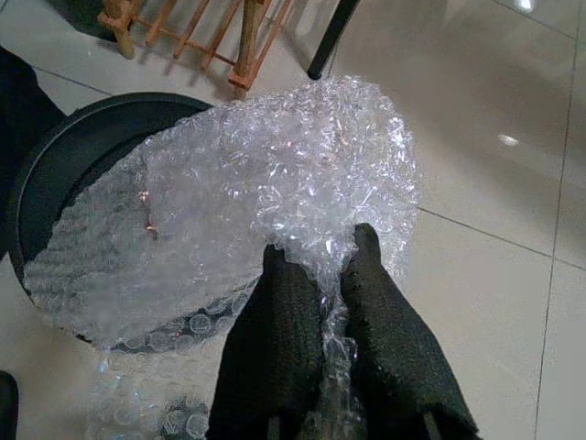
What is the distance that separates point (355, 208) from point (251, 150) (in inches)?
1.37

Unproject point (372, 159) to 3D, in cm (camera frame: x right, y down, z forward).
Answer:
(2.4, -1.8, 11.2)

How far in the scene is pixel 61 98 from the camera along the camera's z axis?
0.559 meters

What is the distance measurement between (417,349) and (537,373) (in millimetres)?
751

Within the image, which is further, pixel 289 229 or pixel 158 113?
pixel 158 113

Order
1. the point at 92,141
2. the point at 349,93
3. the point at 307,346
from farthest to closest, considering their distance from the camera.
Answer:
1. the point at 92,141
2. the point at 349,93
3. the point at 307,346

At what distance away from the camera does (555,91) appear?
80.6 cm

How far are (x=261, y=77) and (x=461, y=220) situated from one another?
45.1 centimetres

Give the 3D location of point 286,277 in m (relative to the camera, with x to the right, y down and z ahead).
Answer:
(-0.001, 0.012, 0.075)

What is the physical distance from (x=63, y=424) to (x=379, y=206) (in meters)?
0.555

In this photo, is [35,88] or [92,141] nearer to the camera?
[92,141]

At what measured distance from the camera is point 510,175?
2.470ft

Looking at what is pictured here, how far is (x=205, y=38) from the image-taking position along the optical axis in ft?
2.047

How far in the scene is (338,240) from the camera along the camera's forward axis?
0.087 m

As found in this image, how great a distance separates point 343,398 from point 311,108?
0.082 m

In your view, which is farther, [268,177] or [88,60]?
[88,60]

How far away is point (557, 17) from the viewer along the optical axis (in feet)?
2.736

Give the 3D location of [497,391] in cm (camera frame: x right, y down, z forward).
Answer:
(34.6, 29.0, 61.9)

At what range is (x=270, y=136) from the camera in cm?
10.9

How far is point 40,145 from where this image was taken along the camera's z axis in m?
0.314

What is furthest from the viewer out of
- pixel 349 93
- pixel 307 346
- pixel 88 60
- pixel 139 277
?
pixel 88 60

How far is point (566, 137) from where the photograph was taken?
0.796m
